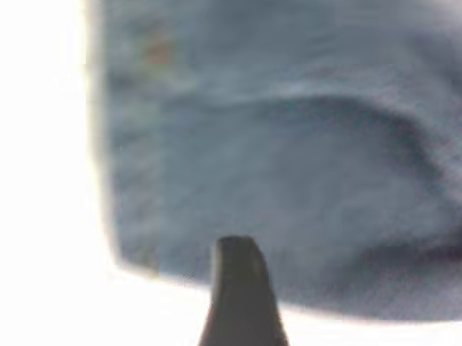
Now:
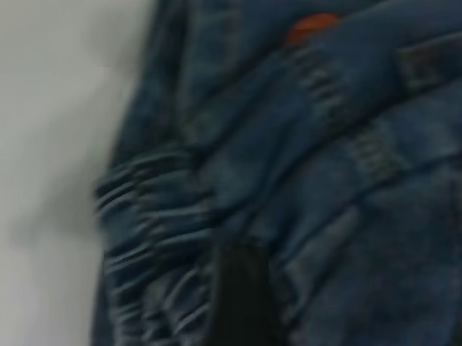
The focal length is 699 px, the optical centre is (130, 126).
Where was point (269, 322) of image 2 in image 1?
on the gripper
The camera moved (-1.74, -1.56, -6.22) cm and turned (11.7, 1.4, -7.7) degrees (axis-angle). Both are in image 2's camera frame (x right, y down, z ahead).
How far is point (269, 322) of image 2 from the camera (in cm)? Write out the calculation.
In image 1: it moves with the camera, so can't triangulate
Estimated depth ≈ 9.7 cm
